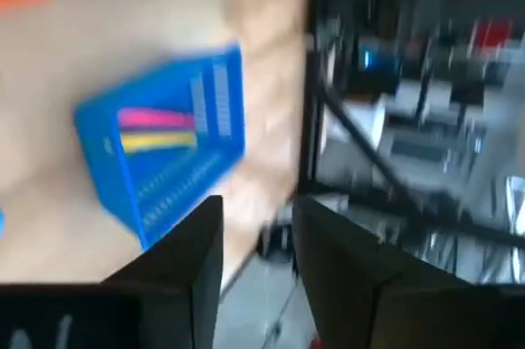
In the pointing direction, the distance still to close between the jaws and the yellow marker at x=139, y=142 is 18 cm.
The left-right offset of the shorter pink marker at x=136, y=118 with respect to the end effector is 8 cm to the left.
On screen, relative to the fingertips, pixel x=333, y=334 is lower.
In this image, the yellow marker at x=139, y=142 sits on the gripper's left.
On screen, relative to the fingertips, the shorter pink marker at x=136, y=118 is higher.
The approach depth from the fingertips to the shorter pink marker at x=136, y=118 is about 17 cm.
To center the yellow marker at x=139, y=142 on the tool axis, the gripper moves 8 cm to the left and 4 cm down.
